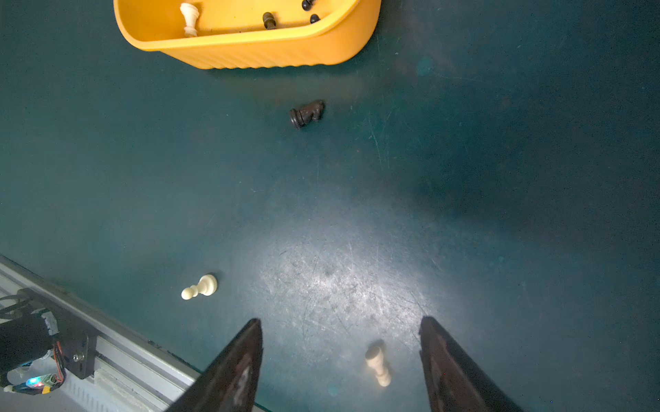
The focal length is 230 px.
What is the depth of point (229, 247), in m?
0.261
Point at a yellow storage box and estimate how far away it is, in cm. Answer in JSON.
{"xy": [234, 42], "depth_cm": 17.3}
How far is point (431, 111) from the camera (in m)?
0.193
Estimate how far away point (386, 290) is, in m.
0.206
